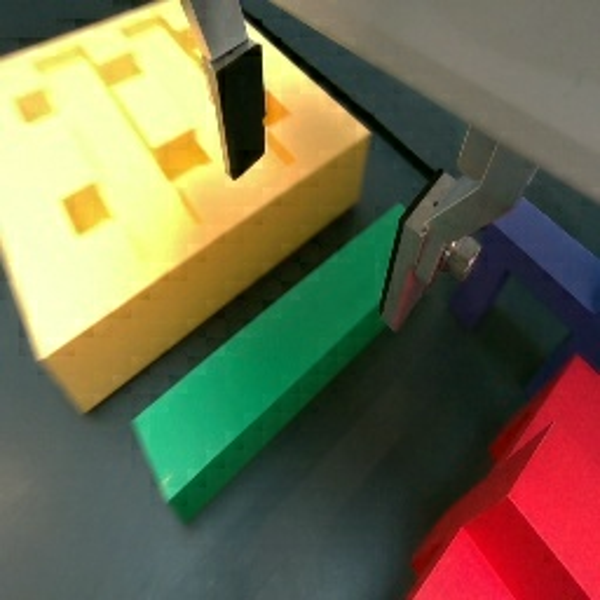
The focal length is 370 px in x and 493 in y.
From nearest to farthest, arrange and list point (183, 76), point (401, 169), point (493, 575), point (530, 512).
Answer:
1. point (530, 512)
2. point (493, 575)
3. point (183, 76)
4. point (401, 169)

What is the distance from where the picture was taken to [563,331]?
26.1cm

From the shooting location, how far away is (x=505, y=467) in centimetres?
14.2

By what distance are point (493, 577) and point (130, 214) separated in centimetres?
23.3

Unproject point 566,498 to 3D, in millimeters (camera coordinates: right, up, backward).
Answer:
(83, -45, -110)

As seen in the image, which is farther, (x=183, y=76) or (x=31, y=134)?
(x=183, y=76)

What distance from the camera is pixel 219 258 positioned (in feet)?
0.736

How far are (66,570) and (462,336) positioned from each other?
257mm

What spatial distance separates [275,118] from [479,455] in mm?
230

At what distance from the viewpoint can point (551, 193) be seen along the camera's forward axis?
0.890ft

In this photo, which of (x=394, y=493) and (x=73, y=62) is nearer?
(x=394, y=493)

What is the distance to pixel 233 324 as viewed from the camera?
0.821 feet

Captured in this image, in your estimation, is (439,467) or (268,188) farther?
(268,188)

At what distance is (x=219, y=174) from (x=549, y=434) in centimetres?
20.2

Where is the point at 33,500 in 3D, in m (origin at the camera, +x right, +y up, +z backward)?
(-0.140, -0.081, -0.195)

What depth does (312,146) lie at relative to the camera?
0.836ft

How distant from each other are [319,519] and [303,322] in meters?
0.081

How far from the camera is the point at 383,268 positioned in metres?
0.231

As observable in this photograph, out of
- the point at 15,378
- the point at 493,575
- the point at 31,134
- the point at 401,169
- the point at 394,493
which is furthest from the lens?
the point at 401,169

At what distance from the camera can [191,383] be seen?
0.622ft

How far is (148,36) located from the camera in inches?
13.17

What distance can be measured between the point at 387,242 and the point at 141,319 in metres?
0.156

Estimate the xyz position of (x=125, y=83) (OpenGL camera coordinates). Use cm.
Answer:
(-13.1, 12.7, -28.3)
